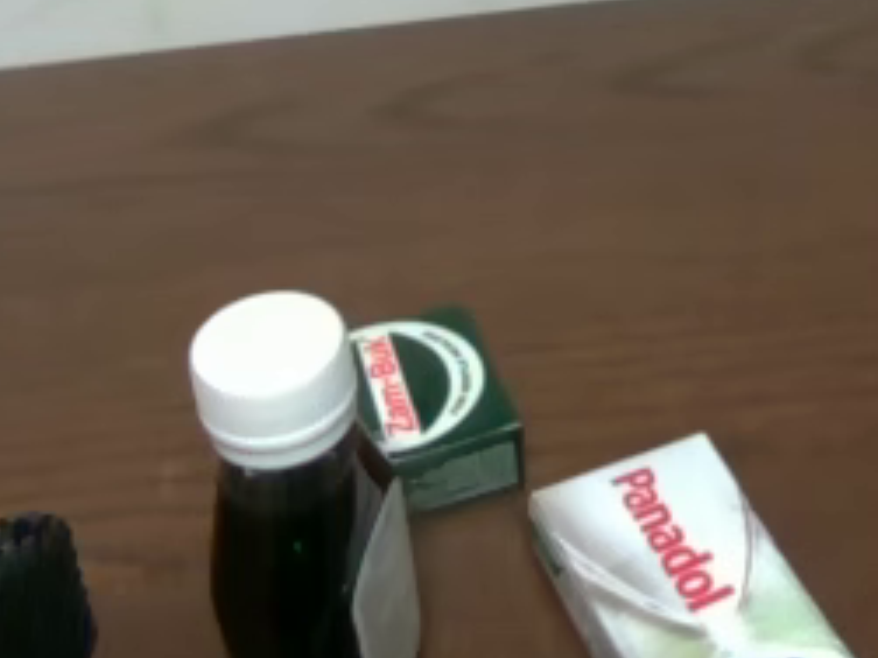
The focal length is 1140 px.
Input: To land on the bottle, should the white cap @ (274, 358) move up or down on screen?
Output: down
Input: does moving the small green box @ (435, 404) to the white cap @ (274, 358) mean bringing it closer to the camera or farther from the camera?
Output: closer
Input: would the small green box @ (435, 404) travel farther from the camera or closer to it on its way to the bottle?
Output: closer
